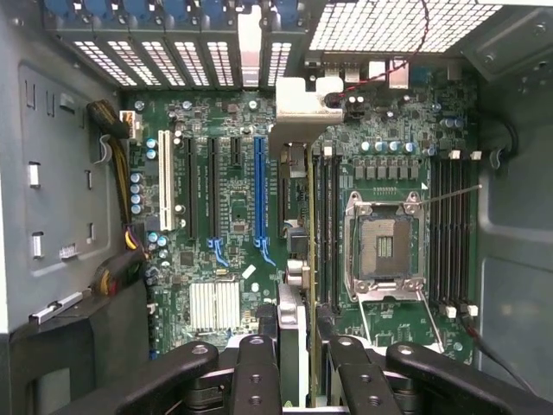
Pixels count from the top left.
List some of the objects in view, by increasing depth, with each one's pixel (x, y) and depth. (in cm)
1. black cable bundle: [117, 272], 23.9 cm
2. black cable bundle: [511, 151], 28.1 cm
3. green motherboard: [217, 213], 30.3 cm
4. silver heatsink: [213, 306], 30.7 cm
5. black cable bundle: [466, 320], 30.8 cm

